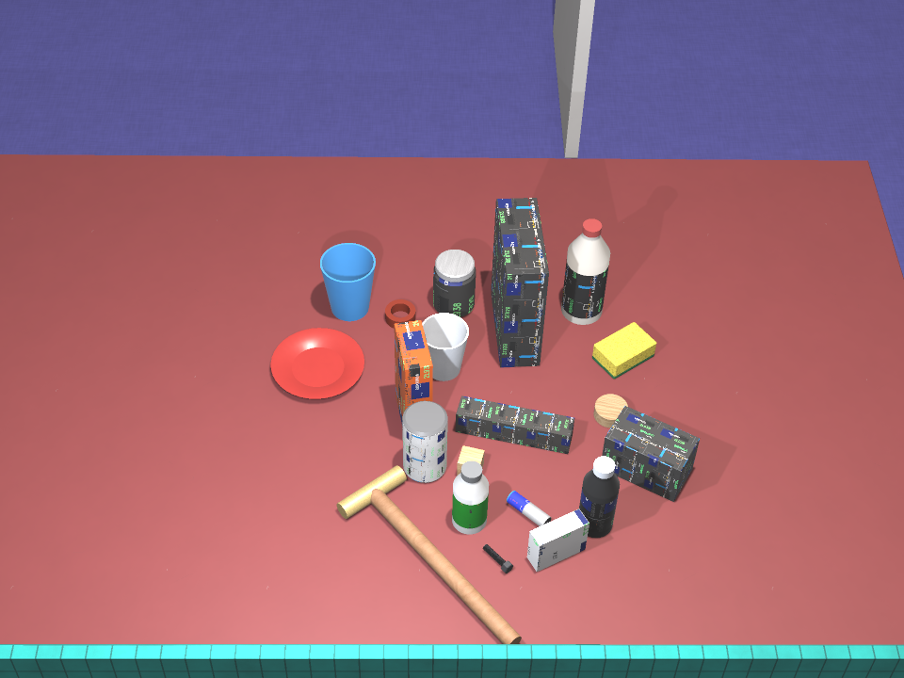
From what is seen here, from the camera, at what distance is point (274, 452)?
2174mm

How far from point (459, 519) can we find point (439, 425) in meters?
0.140

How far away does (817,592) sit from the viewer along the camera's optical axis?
2027mm

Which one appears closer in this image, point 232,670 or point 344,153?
point 232,670

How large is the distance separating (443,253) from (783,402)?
594 millimetres

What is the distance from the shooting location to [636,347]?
2.282m

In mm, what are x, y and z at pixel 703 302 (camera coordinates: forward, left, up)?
(2398, -425, 61)

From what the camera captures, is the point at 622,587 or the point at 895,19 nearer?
the point at 622,587

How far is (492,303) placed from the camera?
237.3cm

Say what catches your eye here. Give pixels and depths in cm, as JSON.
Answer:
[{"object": "box", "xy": [651, 453], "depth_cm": 208.7}, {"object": "hammer", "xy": [426, 549], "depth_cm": 203.4}]

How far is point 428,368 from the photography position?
6.798ft

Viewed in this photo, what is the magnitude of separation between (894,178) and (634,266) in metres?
1.580

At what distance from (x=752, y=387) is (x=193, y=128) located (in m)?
2.054

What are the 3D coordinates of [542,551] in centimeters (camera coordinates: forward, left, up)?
(200.5, -12.8, -29.9)

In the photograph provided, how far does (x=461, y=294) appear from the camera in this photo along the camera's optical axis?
2.317 metres

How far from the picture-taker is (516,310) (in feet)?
7.197

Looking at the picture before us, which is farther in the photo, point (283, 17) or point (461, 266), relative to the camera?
point (283, 17)

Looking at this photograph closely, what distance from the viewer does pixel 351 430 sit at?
2.205 metres
